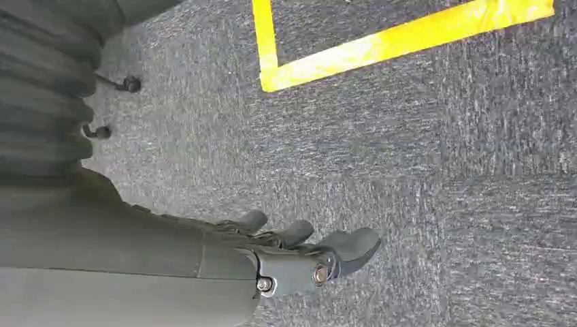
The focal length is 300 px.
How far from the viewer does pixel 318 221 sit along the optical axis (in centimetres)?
87.2

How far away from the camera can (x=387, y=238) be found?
0.770 metres
